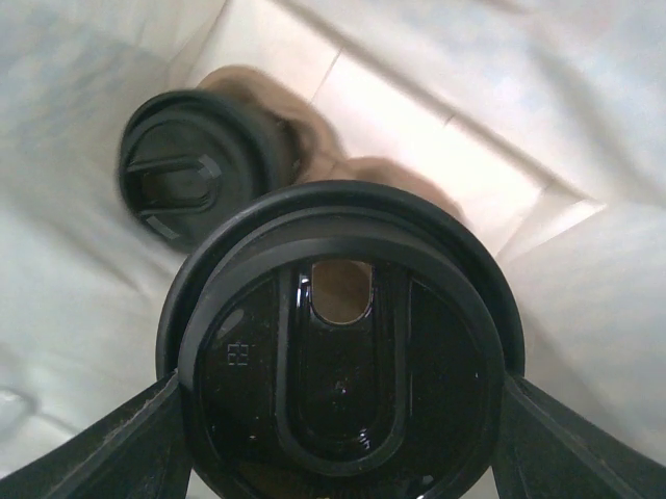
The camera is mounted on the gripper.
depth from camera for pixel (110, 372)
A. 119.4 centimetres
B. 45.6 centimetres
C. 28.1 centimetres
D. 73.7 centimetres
C. 28.1 centimetres
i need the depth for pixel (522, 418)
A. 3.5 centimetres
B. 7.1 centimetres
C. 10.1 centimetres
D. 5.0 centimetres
B. 7.1 centimetres
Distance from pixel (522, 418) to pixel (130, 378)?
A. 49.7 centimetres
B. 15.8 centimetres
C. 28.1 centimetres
C. 28.1 centimetres
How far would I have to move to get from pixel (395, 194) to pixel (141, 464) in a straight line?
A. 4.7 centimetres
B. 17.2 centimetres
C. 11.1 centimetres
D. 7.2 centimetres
D. 7.2 centimetres
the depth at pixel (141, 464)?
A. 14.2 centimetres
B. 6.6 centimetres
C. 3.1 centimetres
B. 6.6 centimetres
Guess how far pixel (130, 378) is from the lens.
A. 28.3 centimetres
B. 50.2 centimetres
A. 28.3 centimetres
